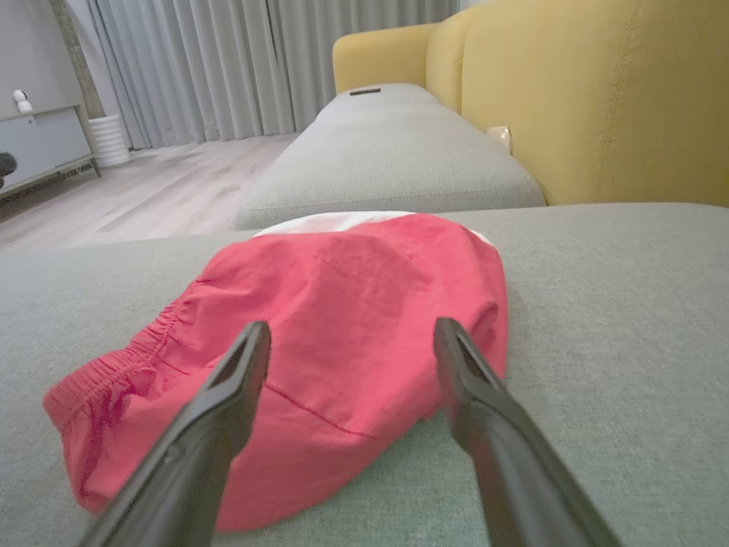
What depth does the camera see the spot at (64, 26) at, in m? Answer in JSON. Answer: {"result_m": 2.90}
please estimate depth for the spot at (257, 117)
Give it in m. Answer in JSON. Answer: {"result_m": 3.81}
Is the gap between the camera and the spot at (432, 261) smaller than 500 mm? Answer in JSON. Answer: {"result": true}
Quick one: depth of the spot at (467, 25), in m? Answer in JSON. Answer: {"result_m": 1.52}
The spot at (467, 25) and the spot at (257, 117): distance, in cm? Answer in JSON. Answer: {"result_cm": 272}
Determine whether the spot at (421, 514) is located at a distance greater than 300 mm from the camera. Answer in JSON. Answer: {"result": false}
